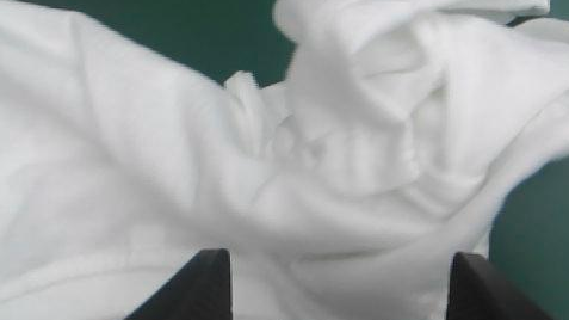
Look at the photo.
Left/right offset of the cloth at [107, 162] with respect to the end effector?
0.094 meters to the left.

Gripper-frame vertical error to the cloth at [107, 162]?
0.022 meters down.

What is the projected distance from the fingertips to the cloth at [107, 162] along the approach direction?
About 0.121 meters.

